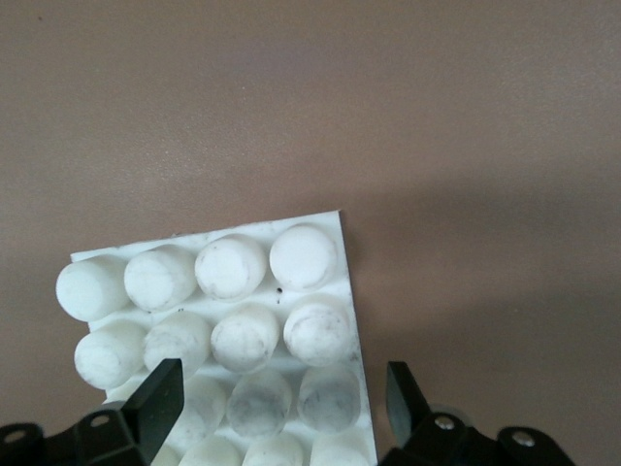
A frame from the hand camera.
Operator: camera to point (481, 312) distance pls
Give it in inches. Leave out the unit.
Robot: 6.7
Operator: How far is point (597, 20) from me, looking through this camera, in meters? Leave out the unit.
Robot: 0.150
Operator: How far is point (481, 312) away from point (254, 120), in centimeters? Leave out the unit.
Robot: 13.3
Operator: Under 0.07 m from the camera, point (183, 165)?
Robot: No
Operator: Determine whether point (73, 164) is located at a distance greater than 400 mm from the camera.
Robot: No
